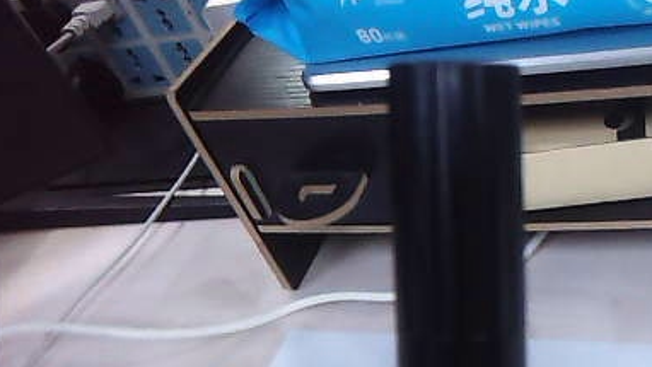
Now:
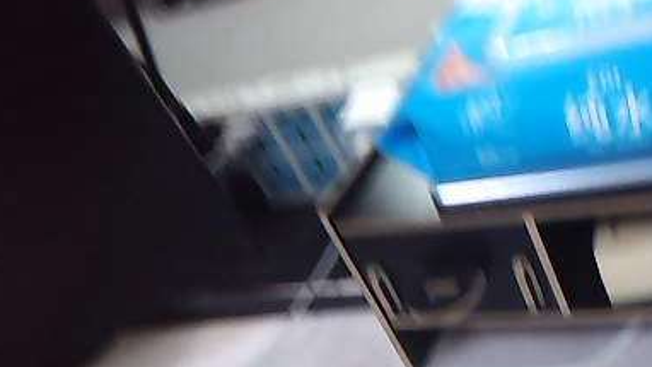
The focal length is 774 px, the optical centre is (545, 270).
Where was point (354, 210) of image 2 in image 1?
[211, 96]
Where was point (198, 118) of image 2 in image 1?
out of view
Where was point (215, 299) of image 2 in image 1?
[59, 200]
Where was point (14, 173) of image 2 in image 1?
out of view
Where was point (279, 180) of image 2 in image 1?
[137, 68]
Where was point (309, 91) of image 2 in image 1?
out of view
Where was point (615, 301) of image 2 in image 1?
hidden
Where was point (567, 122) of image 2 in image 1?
out of view
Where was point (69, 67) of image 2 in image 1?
out of view
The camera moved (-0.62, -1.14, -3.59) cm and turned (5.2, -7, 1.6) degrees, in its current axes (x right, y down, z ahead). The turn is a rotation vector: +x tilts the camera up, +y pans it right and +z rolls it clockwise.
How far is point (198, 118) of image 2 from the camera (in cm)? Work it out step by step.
Same point in image 1: out of view, so can't triangulate
Depth by eye ≈ 62.5 cm
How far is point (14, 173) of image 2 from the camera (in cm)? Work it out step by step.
Same point in image 1: out of view, so can't triangulate
Depth by eye ≈ 42.5 cm
